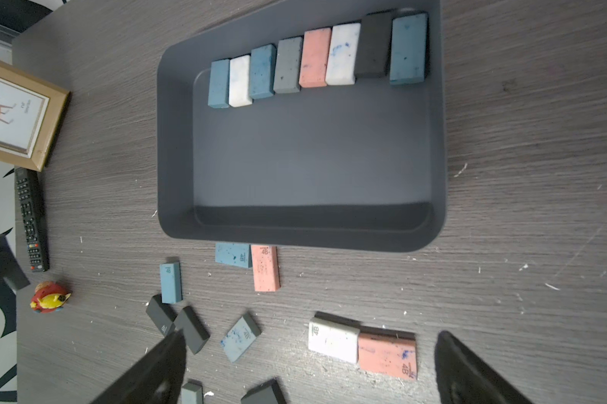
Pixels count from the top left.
Relative to the end effector, the white eraser at <344, 41> falls on the right.
The blue eraser at <408, 26> lies roughly 21.0 cm from the fingertips.
To line the gripper up with the pink eraser at <316, 46>, it should move 0.3 cm to the left and 9.7 cm up.
